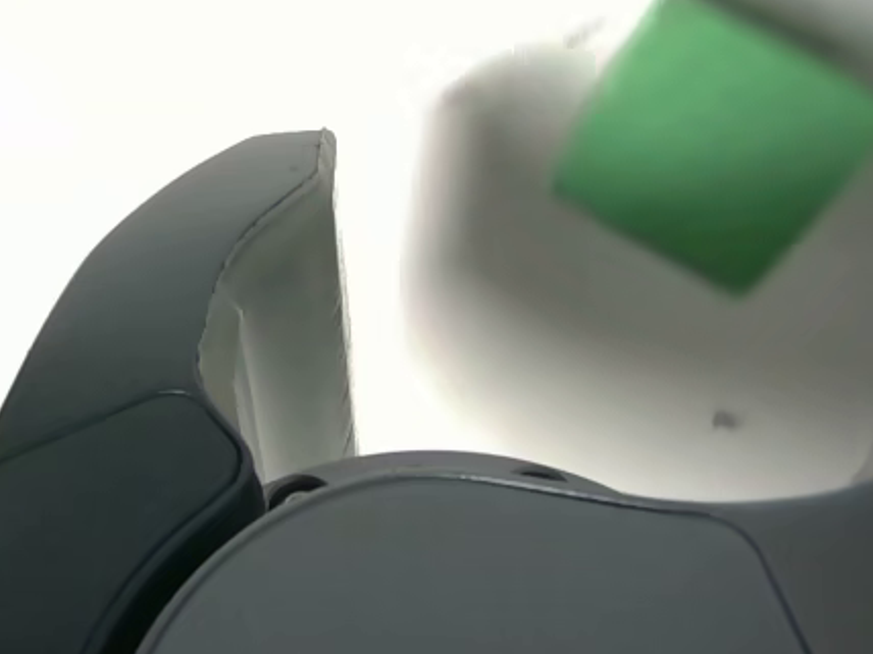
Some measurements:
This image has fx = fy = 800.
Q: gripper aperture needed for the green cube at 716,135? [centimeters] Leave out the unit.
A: 4.2
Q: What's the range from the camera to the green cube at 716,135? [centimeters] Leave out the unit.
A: 13.3
